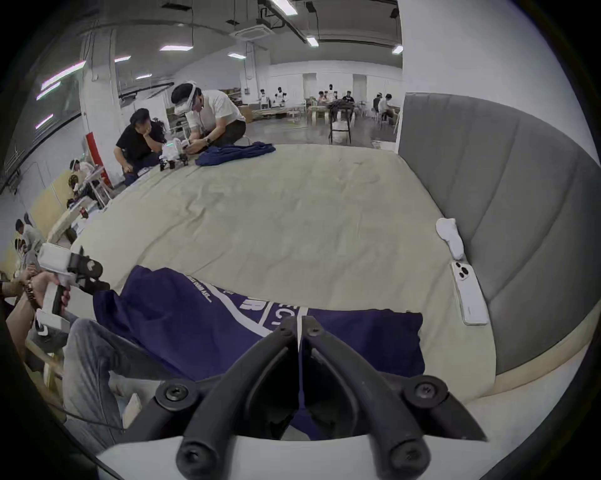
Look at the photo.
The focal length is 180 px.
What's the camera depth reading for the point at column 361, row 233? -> Approximately 400 mm.
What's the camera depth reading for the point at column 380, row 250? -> Approximately 359 mm.
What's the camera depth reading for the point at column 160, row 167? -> Approximately 994 mm.
